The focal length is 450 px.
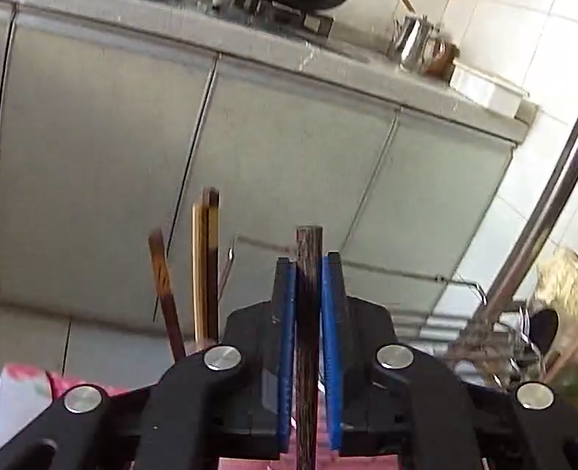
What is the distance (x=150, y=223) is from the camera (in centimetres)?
90.9

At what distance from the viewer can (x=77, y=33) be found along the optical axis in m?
0.666

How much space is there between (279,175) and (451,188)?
0.437m

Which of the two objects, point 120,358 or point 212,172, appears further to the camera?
point 120,358

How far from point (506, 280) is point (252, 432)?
0.583 metres

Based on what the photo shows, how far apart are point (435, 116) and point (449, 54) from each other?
30.5 centimetres

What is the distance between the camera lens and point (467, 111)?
0.931 metres

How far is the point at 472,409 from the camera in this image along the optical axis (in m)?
0.075

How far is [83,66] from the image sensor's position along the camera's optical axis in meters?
0.702

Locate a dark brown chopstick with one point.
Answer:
(304, 441)

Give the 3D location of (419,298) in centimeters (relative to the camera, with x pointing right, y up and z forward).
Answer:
(36.4, -18.7, 124.2)

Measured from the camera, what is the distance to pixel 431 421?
0.068 meters

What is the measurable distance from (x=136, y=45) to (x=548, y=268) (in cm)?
72.6

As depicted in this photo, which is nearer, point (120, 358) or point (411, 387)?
point (411, 387)

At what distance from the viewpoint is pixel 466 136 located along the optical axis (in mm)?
979

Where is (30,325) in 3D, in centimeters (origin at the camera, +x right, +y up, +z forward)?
(-62.2, -24.5, 96.5)

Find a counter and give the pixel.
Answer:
(174, 13)

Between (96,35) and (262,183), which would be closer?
(96,35)

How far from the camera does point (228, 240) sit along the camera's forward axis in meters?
0.980
